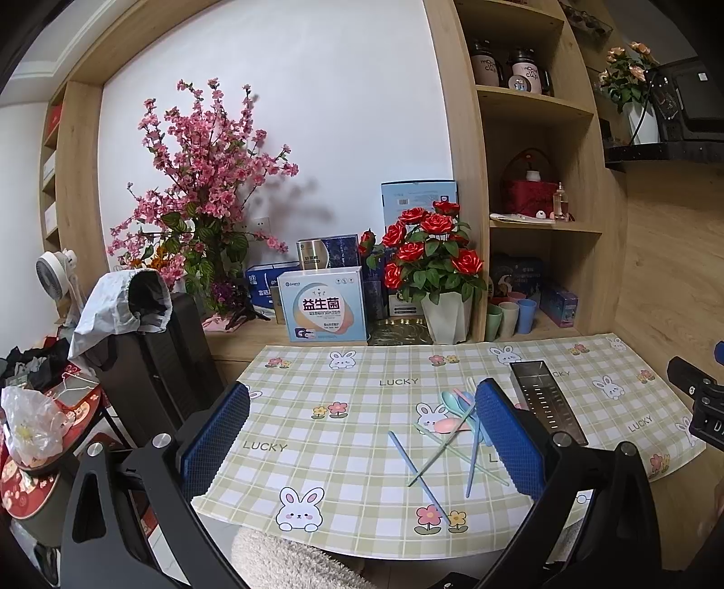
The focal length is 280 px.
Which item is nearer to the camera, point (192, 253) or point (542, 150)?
point (542, 150)

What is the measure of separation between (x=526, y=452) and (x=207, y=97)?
1.499 m

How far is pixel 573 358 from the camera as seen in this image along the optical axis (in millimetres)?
603

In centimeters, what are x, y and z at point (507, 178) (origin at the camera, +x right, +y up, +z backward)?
(53.1, 44.3, -83.7)

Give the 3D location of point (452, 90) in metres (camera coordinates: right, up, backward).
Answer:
(0.304, 0.692, -0.687)

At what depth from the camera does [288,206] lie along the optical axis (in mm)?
1085

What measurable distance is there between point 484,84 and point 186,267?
1363 mm

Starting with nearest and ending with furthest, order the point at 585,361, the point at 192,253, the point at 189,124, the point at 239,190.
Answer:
the point at 585,361 → the point at 189,124 → the point at 192,253 → the point at 239,190

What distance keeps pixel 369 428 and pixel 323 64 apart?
4.185 feet

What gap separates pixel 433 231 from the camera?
62.5cm

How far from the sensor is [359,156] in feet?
3.191

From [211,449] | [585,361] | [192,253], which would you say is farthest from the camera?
[192,253]

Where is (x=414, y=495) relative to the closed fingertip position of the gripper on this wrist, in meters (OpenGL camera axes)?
(0.085, -0.266, -0.221)

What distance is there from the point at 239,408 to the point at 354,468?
1.320ft

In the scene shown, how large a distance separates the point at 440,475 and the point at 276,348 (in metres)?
0.642

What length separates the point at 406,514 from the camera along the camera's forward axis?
31.9cm

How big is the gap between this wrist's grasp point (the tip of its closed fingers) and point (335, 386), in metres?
0.554

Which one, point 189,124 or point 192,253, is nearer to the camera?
point 189,124

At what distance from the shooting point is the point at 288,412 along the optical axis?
1.866ft

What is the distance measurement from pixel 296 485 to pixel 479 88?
96.3 cm

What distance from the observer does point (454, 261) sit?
25.47 inches

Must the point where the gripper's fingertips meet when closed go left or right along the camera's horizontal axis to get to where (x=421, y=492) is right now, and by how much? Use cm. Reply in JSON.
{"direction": "right", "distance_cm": 9.7}

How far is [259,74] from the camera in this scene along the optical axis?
0.862 metres

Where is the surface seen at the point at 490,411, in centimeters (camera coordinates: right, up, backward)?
(5.2, -4.3, -9.6)

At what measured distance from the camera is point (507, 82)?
0.595 meters

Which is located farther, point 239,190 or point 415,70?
point 239,190

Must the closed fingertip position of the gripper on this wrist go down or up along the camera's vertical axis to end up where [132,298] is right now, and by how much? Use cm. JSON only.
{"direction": "up", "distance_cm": 4.4}
